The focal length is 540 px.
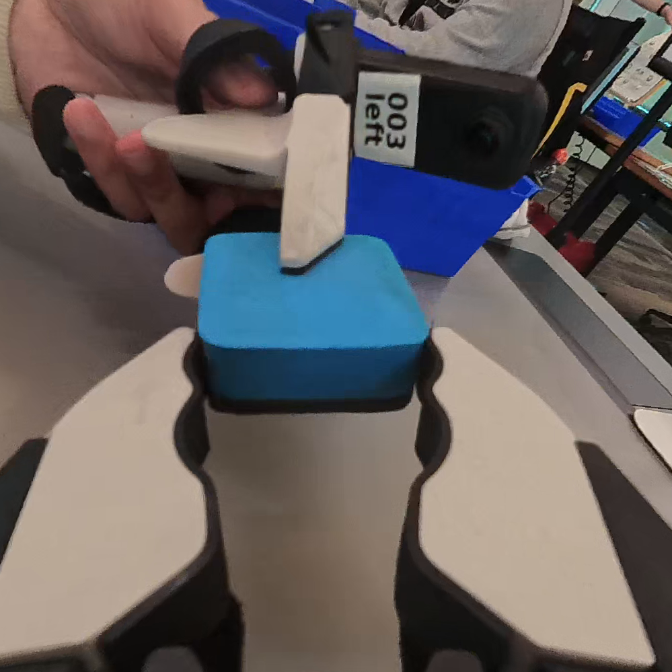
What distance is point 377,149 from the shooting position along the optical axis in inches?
10.38

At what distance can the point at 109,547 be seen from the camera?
6.9 cm

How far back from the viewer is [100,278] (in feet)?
0.937

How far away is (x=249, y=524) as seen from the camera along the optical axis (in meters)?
0.213

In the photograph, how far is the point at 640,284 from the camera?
151.80 inches

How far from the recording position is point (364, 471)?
26.7 centimetres

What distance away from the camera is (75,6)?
205 millimetres

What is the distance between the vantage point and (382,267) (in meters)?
0.140
